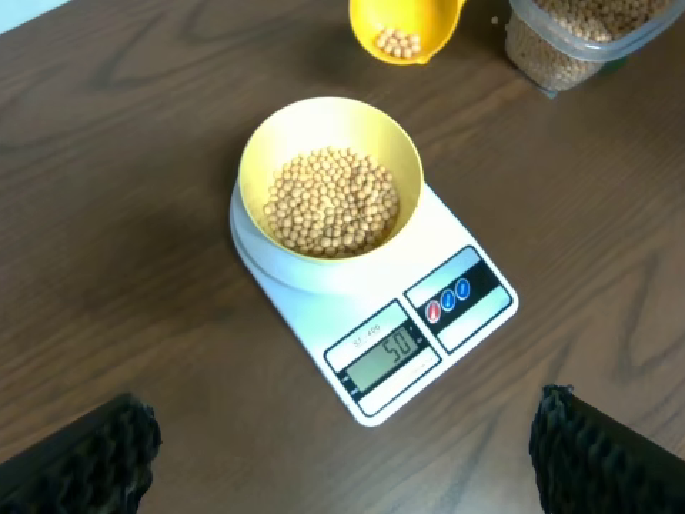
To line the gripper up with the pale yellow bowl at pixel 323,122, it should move 19 mm left and 13 mm up.
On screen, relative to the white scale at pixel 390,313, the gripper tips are lower.
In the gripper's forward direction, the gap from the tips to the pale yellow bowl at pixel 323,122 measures 271 mm.
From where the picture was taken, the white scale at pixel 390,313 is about 337 mm away.
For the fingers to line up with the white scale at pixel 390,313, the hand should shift 30 mm right.
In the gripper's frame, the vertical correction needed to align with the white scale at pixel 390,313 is 112 mm down.
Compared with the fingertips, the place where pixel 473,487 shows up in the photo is lower.
